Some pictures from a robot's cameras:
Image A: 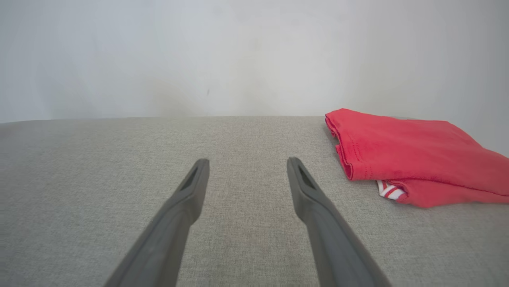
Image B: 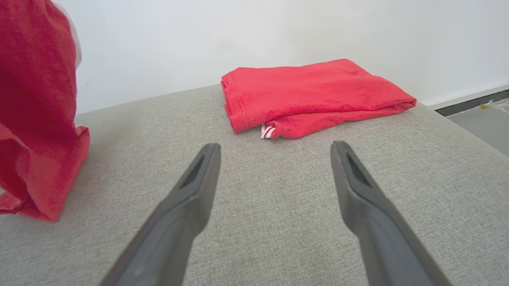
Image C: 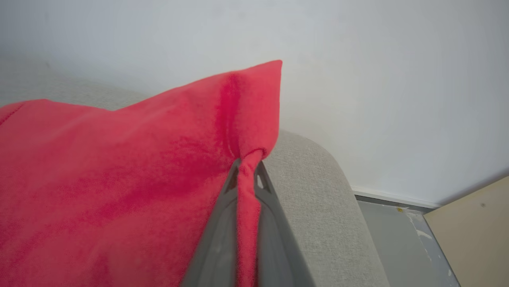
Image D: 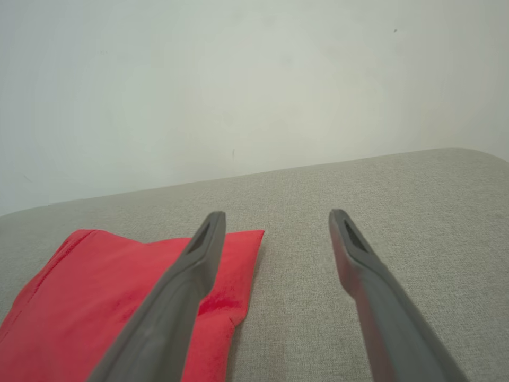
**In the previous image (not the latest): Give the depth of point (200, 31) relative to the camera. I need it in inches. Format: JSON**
{"value_in": 11.4}

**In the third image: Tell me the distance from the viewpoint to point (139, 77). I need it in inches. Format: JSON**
{"value_in": 13.2}

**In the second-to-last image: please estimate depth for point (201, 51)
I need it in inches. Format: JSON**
{"value_in": 12.2}

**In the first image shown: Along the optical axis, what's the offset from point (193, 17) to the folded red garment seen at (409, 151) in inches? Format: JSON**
{"value_in": -8.1}

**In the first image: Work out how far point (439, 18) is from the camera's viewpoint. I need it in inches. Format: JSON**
{"value_in": 15.3}

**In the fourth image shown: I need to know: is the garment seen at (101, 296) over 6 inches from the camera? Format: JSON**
{"value": true}

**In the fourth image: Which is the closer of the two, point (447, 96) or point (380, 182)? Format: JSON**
{"value": "point (380, 182)"}

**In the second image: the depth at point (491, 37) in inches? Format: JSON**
{"value_in": 28.2}

